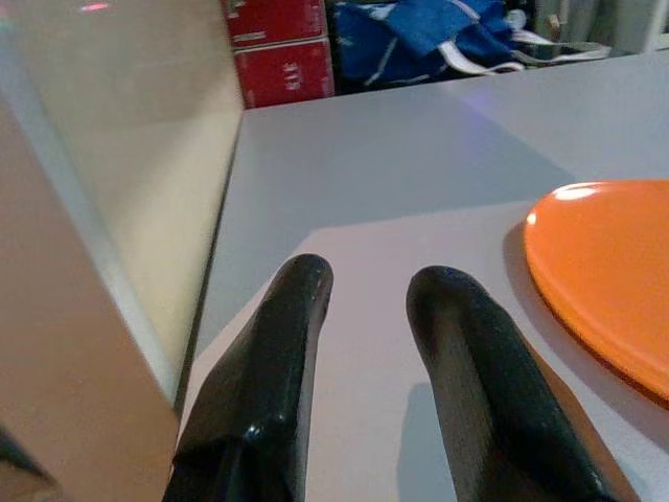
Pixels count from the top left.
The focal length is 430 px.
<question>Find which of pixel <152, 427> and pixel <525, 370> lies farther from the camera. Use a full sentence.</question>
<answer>Ranking pixel <152, 427> and pixel <525, 370> by depth, the farther comes out as pixel <152, 427>.</answer>
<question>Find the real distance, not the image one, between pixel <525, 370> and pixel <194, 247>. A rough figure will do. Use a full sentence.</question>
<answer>Pixel <194, 247> lies at a distance from pixel <525, 370> of about 31 cm.</answer>
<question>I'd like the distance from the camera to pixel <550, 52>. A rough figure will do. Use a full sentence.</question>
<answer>Looking through the camera, pixel <550, 52> is about 88 cm away.</answer>
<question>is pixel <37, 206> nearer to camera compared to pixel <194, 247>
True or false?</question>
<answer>True</answer>
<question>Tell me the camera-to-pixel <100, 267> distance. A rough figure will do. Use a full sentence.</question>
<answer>From where the picture was taken, pixel <100, 267> is about 19 cm away.</answer>
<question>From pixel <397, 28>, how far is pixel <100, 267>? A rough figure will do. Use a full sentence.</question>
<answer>The distance from pixel <397, 28> to pixel <100, 267> is 76 cm.</answer>
